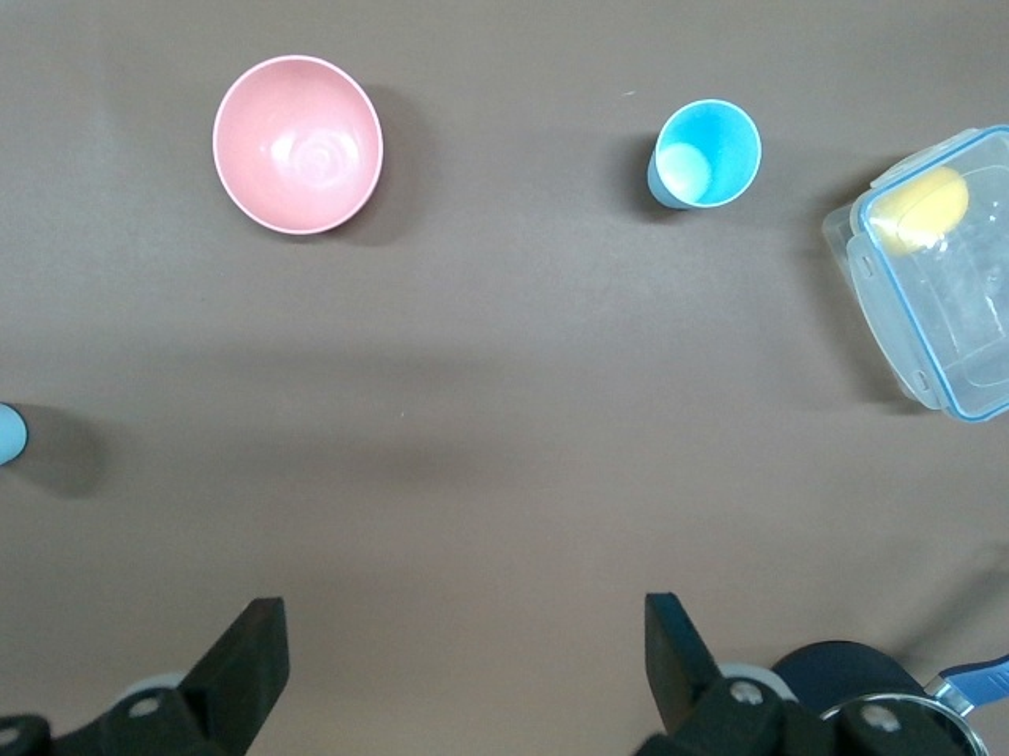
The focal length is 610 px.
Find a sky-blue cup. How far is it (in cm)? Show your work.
Pixel: (705, 158)
Opposite edges: (704, 101), (704, 207)
Size in pixels = 207 − 101 = 106 px
Real size ≈ 8.4 cm
Distance from the camera = focal length × real size ÷ size in pixels = 610 × 8.4 ÷ 106 = 48.3 cm
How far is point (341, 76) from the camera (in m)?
0.47
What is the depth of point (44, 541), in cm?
58.6
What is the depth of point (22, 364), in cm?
56.0
